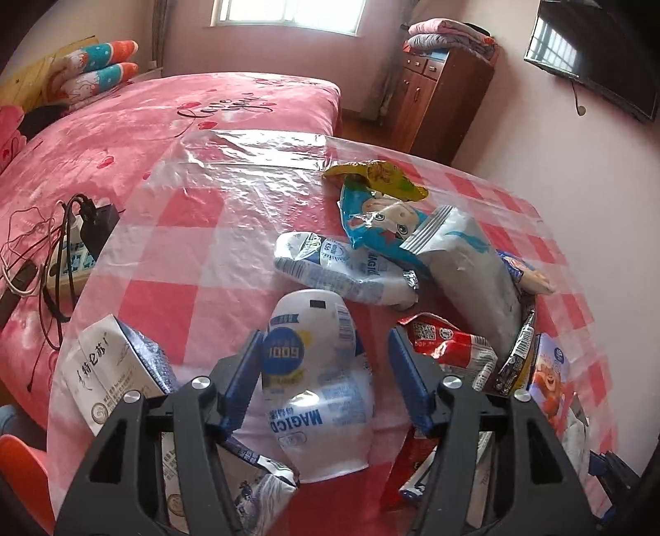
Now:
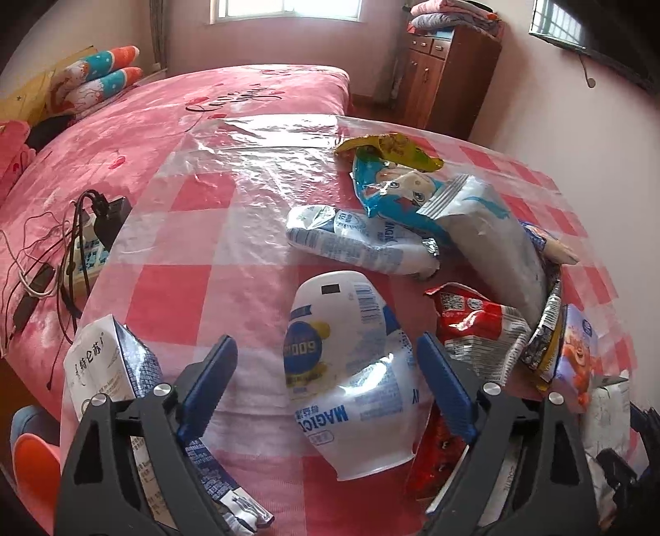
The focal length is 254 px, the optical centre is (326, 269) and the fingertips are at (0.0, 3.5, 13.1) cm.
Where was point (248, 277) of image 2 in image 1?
[234, 301]
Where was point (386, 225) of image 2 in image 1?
[369, 256]
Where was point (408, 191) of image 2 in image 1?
[393, 224]
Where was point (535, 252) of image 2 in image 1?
[511, 283]
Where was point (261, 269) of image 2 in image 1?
[247, 294]
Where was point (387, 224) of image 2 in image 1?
[371, 255]
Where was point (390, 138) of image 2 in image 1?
[378, 166]
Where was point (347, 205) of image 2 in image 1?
[332, 232]
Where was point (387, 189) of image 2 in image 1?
[372, 221]
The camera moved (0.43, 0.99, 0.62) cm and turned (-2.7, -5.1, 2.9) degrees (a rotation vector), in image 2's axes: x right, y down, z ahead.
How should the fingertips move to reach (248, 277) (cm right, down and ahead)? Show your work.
In image 1: (234, 301)
Lens distortion: small
Corrected for the turn = (234, 301) rotated by (2.7, 5.1, -2.9) degrees = (261, 292)
Parallax in y = 292 - 277 = 15 px
Pixels from centre = 292 - 269 = 23 px
Depth = (focal length * move down - pixels from centre * move ahead) / parallax = (254 * 0.99 - 23 * 0.62) / 15 = (251.46 - 14.26) / 15 = 237.2 / 15 = 15.8 cm
Right of the camera = (x - centre x) * depth / focal length = (248 - 326) * 15.8 / 254 = -4.9 cm
Down from the camera = (y - centre y) * depth / focal length = (277 - 269) * 15.8 / 254 = 0.5 cm
From the fingertips = (right, down, depth) - fingertips = (-4.9, 0.5, 15.8) - (0.0, 3.5, 13.1) = (-4.9, -3.0, 2.7) cm
Would closing now pinch that exact spot? no
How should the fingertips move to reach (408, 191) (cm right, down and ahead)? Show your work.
In image 1: (393, 224)
Lens distortion: too large to triangulate
Depth ~ 15.5 cm
Right of the camera ~ 5.4 cm
Down from the camera ~ -5.2 cm
From the fingertips = (right, down, depth) - fingertips = (5.4, -5.2, 15.5) - (0.0, 3.5, 13.1) = (5.4, -8.7, 2.4) cm
Would closing now pinch that exact spot? no
